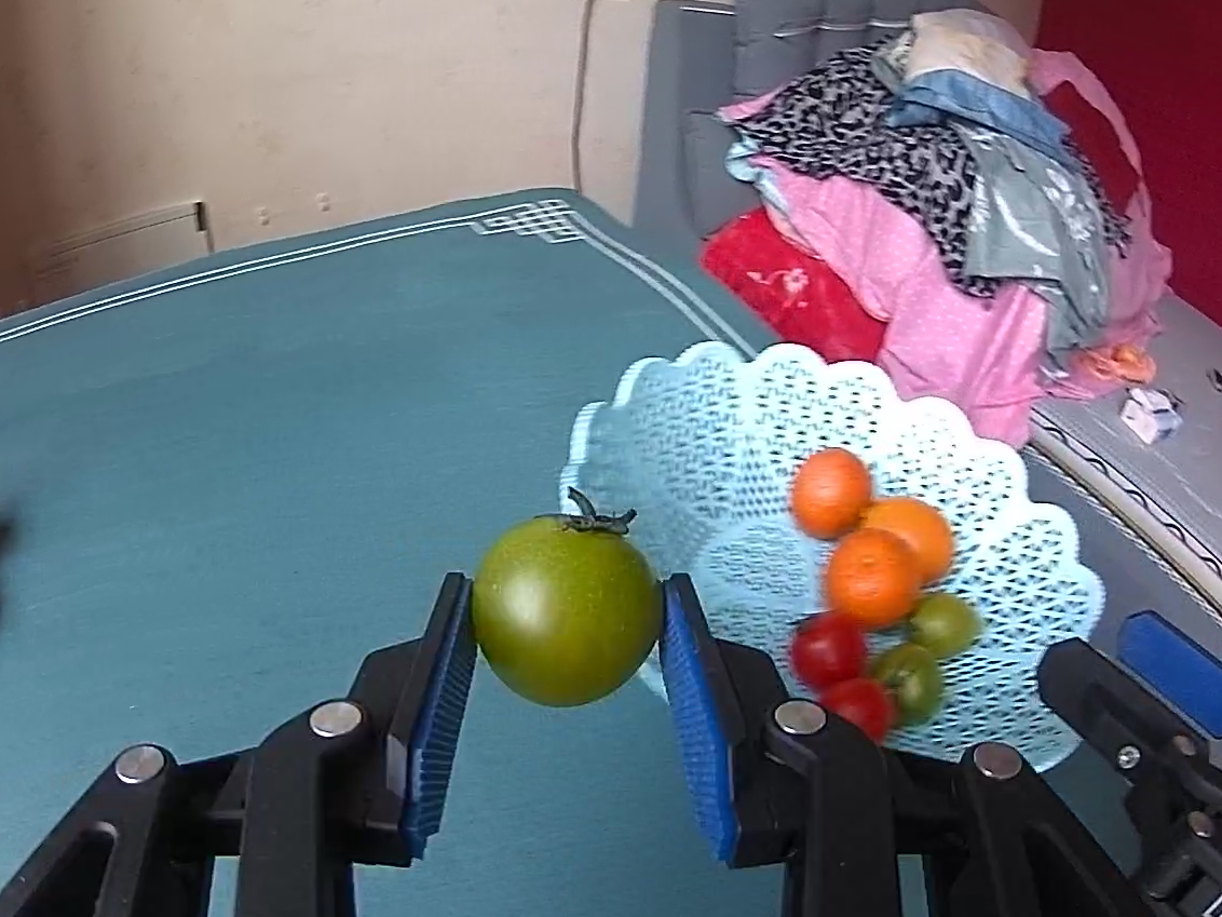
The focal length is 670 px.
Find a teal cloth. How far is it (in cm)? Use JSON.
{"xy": [226, 391], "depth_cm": 32.4}
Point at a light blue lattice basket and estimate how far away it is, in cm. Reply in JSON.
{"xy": [679, 413], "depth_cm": 27.7}
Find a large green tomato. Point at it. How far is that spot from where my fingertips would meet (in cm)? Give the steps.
Where the fingertips would meet: at (562, 603), depth ≈ 13.1 cm
Large green tomato: at (566, 609), depth ≈ 10.6 cm
Ahead = object depth - fingertip depth = 10.6 - 13.1 = -2.5 cm
Right of the fingertips ≈ 0.1 cm
Down from the fingertips ≈ -0.5 cm
Straight-line distance = √(ahead² + right² + down²) = √((-2.5)² + 0.1² + (-0.5)²) = 2.6 cm
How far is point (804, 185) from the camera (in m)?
1.319
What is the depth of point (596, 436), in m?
0.230
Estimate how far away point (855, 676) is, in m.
0.196
